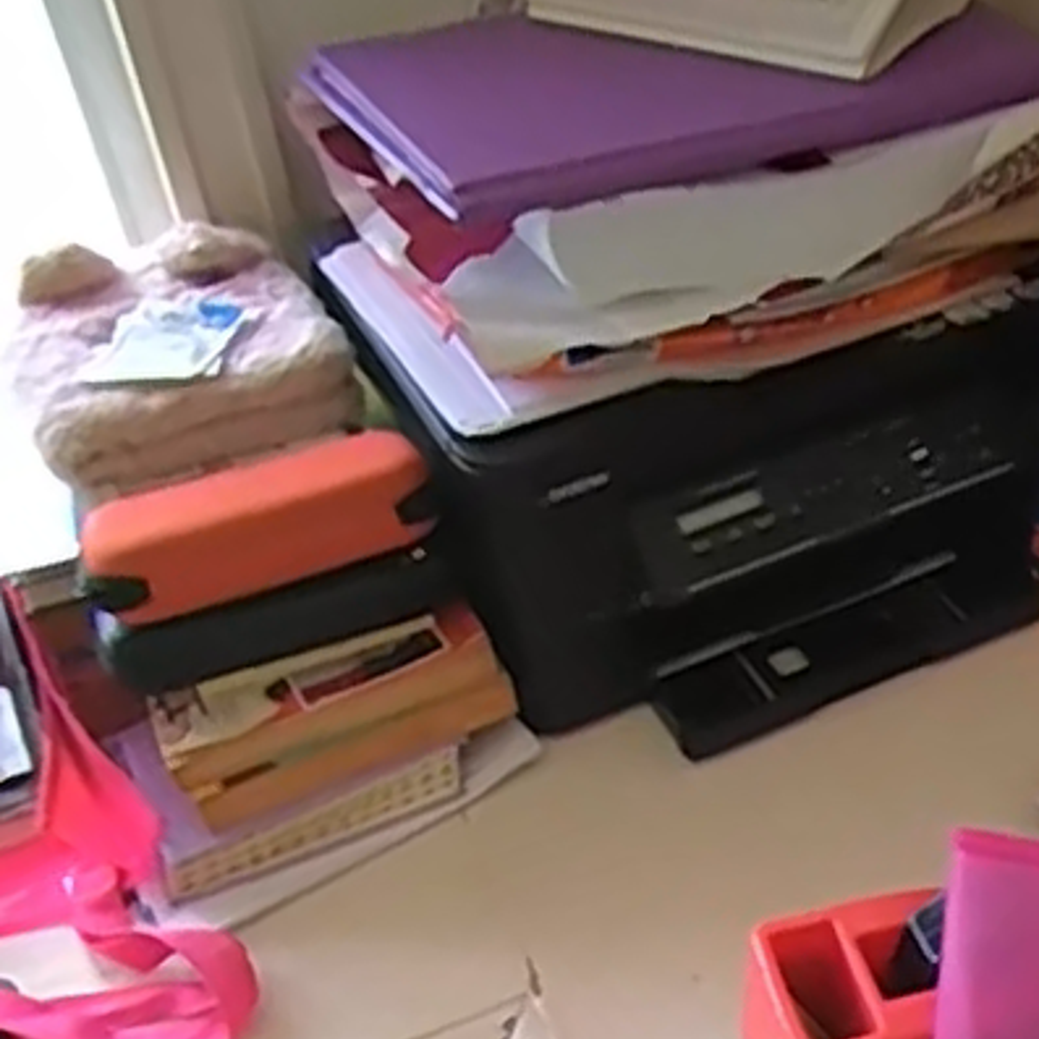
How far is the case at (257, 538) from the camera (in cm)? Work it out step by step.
Opposite edges: (83, 573), (426, 476)
Real size: about 17.8 cm
Size in pixels = sqrt((426 - 83)^2 + (573 - 476)^2) = 356 px
Focal length: about 1450 px
Distance = focal length * real size / size in pixels = 1450 * 17.8 / 356 = 72.5 cm
